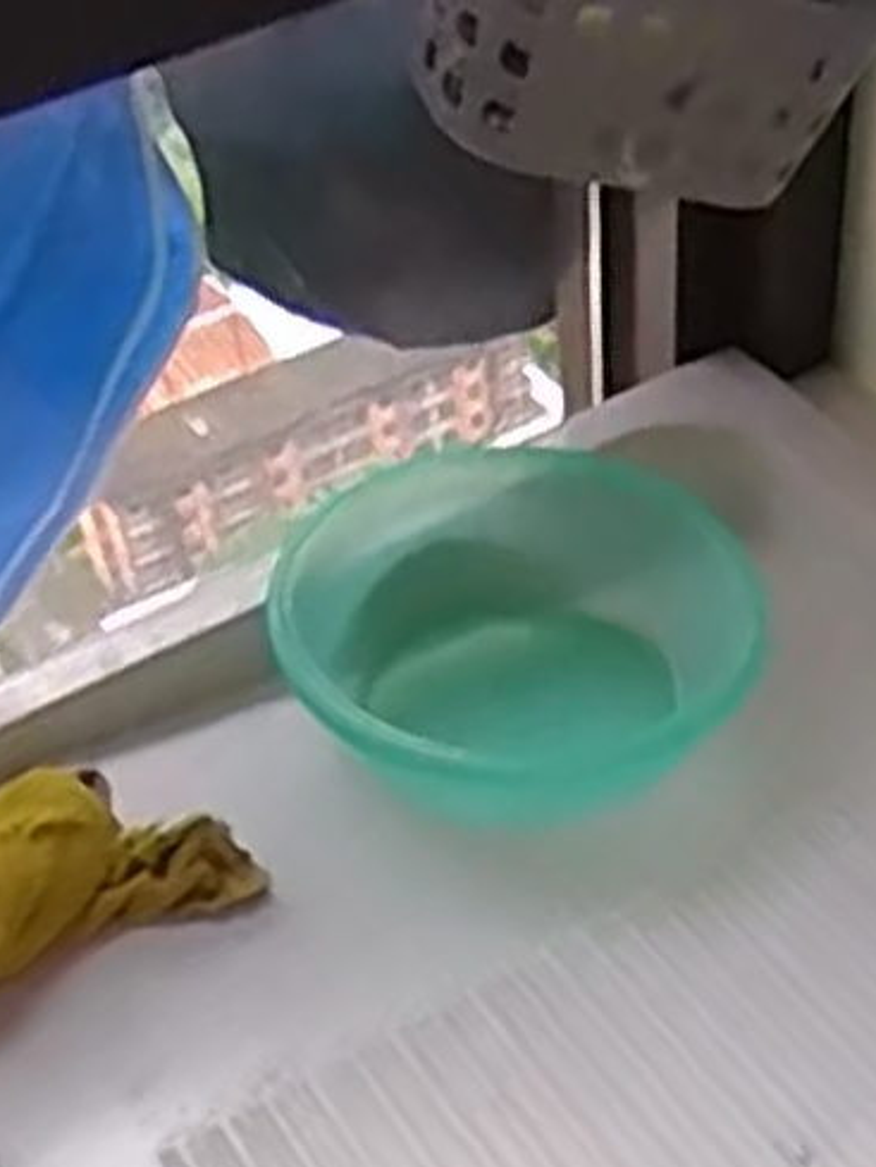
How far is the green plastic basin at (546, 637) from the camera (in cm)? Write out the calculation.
Endpoints: (267, 634), (765, 634)
True span ≈ 23.8 cm
Span in the image = 765 − 267 = 498 px
Focal length ≈ 1750 px
Depth = focal length × true span ÷ span in the image = 1750 × 23.8 ÷ 498 = 83.6 cm
